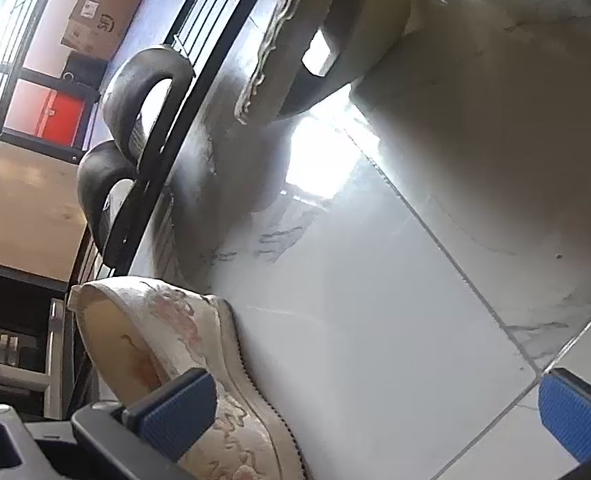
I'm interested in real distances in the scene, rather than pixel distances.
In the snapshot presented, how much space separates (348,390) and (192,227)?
303 millimetres

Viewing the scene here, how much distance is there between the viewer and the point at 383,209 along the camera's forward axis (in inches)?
10.13

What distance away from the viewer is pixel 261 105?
0.212 m

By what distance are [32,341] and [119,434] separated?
917mm

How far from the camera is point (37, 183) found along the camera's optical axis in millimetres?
1093

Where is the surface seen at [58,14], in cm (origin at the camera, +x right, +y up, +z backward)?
(-142.2, 128.8, -251.7)

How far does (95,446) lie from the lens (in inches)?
3.01

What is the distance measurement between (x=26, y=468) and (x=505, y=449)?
0.513 feet

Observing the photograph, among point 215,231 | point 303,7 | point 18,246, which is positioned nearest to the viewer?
point 303,7

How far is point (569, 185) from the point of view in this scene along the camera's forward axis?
167 mm

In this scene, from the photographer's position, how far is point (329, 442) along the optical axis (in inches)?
9.63

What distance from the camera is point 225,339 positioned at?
13.38 inches

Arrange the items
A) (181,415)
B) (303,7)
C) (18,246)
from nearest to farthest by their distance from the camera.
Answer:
(181,415) < (303,7) < (18,246)

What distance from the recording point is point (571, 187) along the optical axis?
166 mm

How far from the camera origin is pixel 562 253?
0.535 ft

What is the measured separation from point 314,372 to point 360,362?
1.53 inches

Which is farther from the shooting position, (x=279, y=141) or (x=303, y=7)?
(x=279, y=141)

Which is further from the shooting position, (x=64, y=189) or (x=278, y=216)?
(x=64, y=189)

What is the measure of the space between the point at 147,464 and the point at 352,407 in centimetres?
18.0

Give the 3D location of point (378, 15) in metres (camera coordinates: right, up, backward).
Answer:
(0.040, 0.116, -0.241)

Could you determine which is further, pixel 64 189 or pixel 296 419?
pixel 64 189

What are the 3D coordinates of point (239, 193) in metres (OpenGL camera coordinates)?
(-0.047, 0.039, -0.422)

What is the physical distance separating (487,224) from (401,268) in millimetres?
51
